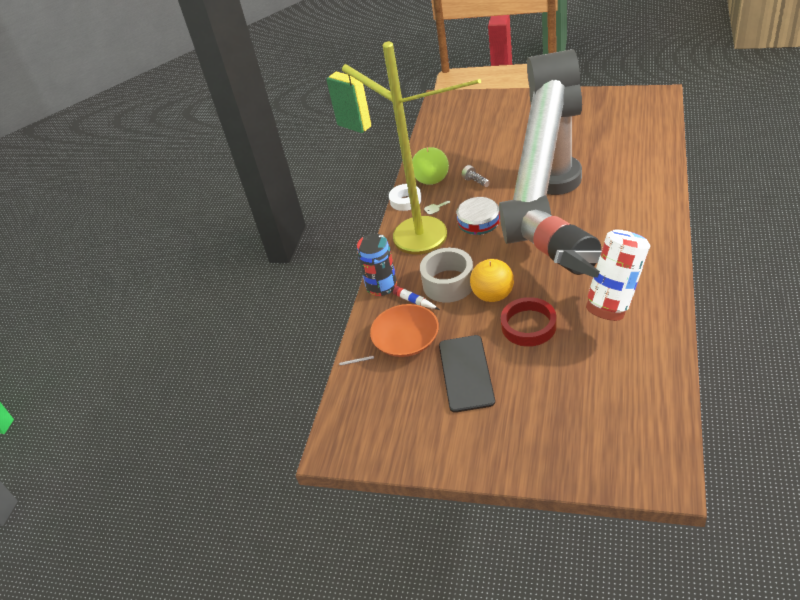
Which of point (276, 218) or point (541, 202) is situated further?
point (276, 218)

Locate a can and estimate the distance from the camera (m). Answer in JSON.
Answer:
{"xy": [478, 216], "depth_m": 1.605}

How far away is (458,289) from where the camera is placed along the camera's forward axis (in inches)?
58.28

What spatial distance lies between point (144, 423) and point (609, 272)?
5.836 feet

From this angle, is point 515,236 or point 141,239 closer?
point 515,236

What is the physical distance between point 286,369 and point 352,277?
455mm

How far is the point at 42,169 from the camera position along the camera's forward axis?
3.769 metres

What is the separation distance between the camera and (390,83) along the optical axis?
54.80 inches

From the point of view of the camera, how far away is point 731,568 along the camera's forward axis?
77.86 inches

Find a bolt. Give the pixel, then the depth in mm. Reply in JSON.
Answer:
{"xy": [473, 175], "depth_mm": 1727}

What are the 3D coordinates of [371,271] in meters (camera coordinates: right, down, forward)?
(-0.052, -0.052, 1.486)

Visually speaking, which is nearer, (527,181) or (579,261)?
(579,261)

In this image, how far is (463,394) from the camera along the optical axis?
4.367 ft

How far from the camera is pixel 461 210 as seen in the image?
1.627 meters

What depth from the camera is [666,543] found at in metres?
2.047

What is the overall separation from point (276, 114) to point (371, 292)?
249.0 cm

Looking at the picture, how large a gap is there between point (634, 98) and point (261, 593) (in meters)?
1.536

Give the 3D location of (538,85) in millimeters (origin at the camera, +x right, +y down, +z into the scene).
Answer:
(258, -400, 1523)

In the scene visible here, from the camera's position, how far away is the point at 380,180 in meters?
3.319
